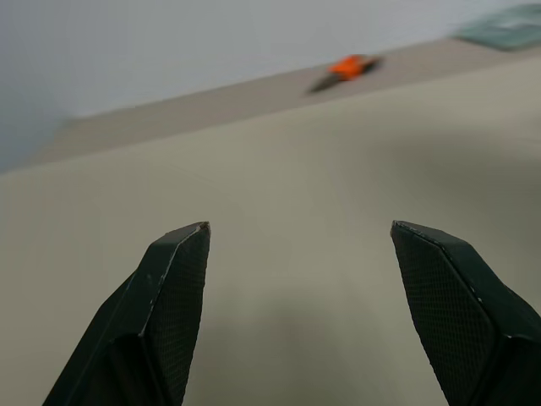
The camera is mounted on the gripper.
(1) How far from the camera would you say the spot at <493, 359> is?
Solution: The depth is 5.9 cm.
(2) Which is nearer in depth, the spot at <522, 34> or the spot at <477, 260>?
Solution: The spot at <477, 260> is nearer the lens.
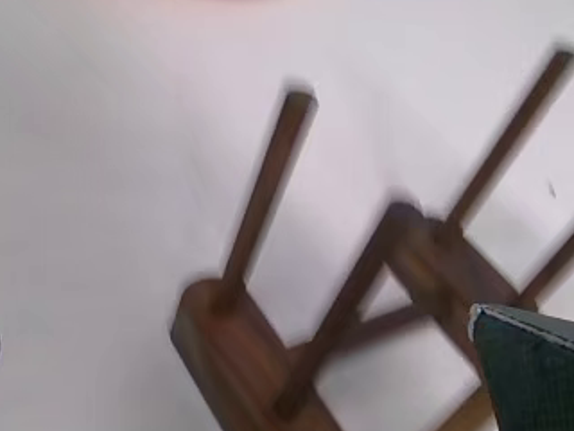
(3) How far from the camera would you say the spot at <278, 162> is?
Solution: The depth is 18.7 cm.
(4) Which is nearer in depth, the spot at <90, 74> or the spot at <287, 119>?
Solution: The spot at <287, 119> is nearer the lens.
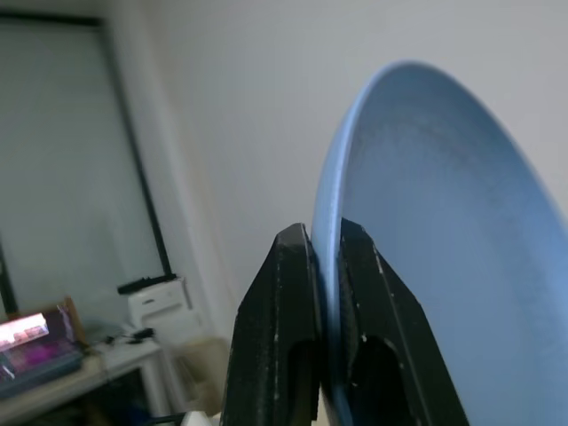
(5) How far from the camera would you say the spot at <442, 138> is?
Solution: The depth is 16.6 cm.
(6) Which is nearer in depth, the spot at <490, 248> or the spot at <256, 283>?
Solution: The spot at <256, 283> is nearer the lens.
